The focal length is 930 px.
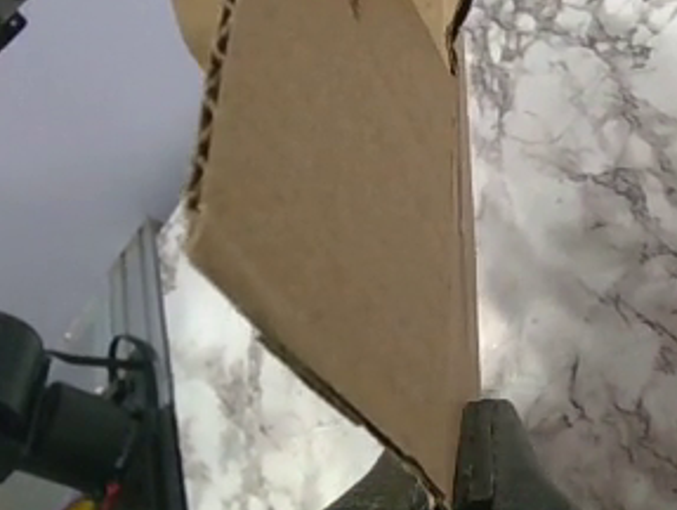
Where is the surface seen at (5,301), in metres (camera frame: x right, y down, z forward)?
(-0.301, 0.044, 0.918)

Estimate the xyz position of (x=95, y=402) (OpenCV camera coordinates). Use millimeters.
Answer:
(-157, 98, 643)

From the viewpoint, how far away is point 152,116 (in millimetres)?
860

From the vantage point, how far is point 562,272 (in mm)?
373

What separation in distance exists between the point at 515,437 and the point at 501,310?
0.283 metres

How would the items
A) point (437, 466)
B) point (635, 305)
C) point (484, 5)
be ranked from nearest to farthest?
point (437, 466), point (635, 305), point (484, 5)

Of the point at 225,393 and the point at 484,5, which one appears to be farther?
the point at 225,393

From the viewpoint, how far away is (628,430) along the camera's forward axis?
0.305 metres

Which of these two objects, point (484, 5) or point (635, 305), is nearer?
point (635, 305)

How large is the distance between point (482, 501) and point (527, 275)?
30.4cm

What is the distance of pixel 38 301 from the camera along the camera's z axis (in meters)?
0.925

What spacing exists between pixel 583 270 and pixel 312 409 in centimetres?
18.3

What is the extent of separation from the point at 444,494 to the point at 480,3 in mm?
493

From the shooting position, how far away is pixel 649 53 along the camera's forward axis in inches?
15.49

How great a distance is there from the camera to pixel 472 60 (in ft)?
1.729

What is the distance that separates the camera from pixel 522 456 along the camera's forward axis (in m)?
0.110

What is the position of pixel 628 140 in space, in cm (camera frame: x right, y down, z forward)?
(12.1, -4.8, 37.8)

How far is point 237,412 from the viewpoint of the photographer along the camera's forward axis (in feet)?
1.848

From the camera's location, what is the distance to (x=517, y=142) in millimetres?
448

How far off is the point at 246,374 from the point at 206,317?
10.5 cm

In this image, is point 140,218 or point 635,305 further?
point 140,218

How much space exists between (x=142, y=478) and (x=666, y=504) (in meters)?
0.407

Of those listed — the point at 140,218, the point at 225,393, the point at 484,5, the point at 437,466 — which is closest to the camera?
the point at 437,466
